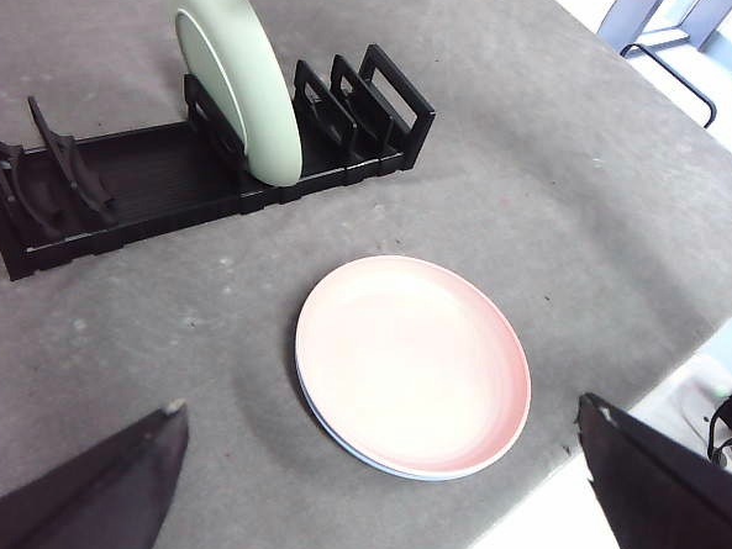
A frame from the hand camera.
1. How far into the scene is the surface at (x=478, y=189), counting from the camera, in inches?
Approximately 25.5 in
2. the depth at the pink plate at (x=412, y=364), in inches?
Approximately 19.0 in
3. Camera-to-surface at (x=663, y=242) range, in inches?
Approximately 26.8 in
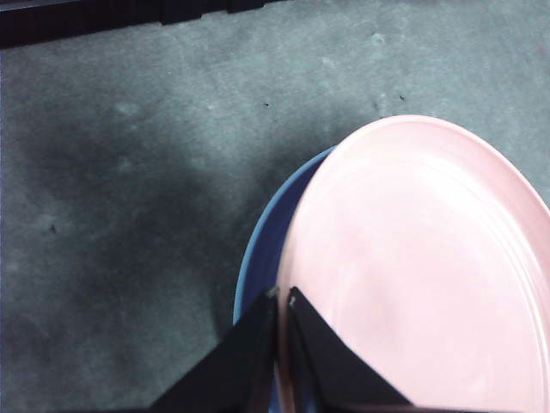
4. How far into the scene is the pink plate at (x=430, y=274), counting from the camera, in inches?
Approximately 6.7 in
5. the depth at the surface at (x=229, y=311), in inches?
Approximately 7.4 in
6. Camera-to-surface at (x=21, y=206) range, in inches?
Approximately 6.8 in
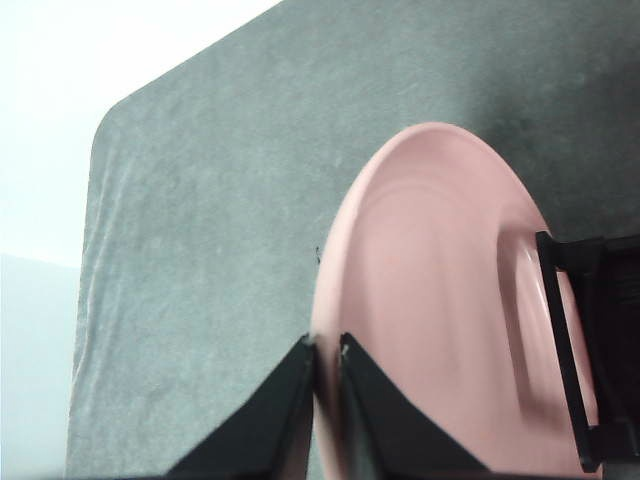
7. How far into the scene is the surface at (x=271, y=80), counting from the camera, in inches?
Approximately 18.5 in
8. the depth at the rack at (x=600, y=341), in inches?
Approximately 9.5 in
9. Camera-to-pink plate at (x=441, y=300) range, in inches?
Approximately 8.7 in
